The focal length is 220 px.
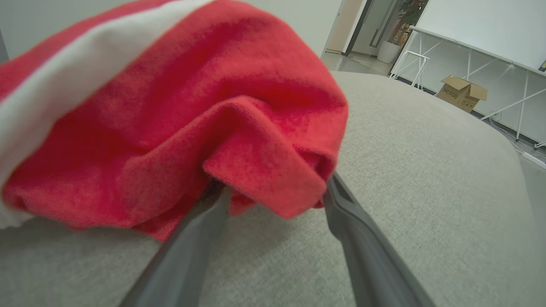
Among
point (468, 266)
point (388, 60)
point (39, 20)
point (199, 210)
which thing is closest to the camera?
point (199, 210)

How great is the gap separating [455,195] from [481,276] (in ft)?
0.303

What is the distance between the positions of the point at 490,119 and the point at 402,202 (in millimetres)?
3599

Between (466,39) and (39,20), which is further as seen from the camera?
(466,39)

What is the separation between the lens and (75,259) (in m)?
0.093

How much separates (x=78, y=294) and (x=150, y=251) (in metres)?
0.030

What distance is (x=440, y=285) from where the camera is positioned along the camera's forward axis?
13.5 cm

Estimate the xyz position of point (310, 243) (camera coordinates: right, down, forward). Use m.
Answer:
(0.022, 0.053, 0.129)

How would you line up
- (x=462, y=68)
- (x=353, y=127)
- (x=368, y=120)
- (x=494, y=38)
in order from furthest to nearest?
(x=462, y=68) → (x=494, y=38) → (x=368, y=120) → (x=353, y=127)

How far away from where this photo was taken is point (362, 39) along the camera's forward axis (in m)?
3.832

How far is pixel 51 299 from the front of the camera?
8.1cm

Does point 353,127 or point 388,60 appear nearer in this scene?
point 353,127

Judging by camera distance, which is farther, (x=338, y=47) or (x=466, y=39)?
(x=338, y=47)

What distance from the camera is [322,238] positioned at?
0.440ft

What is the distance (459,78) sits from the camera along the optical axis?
2.517m

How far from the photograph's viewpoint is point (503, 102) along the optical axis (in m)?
2.567

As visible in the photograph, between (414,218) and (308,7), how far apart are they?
0.806 metres

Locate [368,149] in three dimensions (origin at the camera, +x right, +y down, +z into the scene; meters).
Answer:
(0.103, -0.004, 0.241)

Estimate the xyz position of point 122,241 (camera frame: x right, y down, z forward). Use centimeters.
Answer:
(-7.2, 4.3, 10.3)

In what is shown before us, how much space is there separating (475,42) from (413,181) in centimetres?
351.2

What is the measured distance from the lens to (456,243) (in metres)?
0.169

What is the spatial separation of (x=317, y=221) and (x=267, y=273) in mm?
48

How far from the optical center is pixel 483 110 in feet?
8.942
